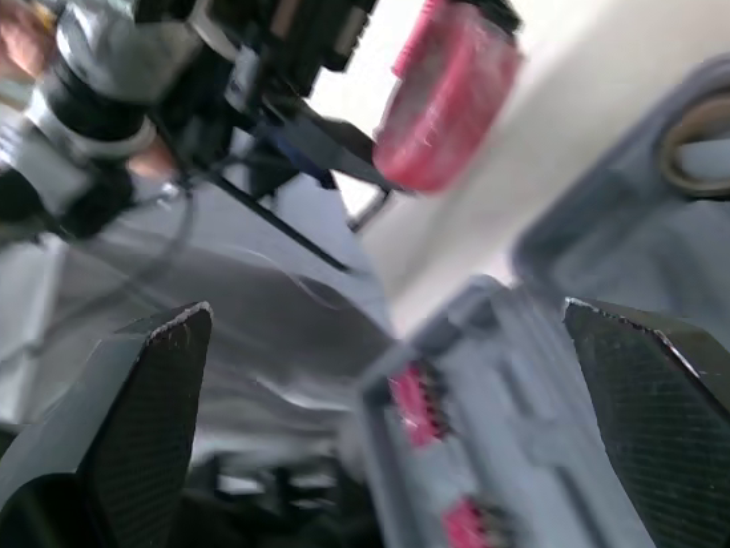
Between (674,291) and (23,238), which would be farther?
(23,238)

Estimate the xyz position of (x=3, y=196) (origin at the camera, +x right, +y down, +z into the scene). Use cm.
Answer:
(-23.2, -5.0, 32.0)

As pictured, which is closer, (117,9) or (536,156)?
(117,9)

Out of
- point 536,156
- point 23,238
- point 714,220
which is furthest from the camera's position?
point 23,238

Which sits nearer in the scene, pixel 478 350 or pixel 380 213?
pixel 478 350

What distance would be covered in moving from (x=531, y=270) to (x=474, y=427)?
8.4 centimetres

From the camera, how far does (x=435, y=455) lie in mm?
266

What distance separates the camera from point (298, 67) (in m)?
0.218

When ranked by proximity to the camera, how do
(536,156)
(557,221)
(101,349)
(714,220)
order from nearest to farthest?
(101,349) → (714,220) → (557,221) → (536,156)

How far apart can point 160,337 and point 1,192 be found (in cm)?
32.2

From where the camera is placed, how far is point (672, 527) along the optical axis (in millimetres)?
72

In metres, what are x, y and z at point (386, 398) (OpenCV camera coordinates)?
(0.013, 0.076, 0.317)

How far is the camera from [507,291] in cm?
25.7

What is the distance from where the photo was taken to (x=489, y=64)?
154 mm

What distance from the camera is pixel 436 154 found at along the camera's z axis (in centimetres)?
16.1

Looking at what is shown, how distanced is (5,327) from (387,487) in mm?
579

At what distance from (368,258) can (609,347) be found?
0.308m

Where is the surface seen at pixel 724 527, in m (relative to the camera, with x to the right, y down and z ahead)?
(0.042, 0.030, 0.062)

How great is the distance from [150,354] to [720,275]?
0.199 meters

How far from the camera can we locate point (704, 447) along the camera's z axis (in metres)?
0.065

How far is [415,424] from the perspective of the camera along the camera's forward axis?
0.283m

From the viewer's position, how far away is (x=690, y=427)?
0.221ft

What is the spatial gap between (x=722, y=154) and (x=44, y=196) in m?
0.382
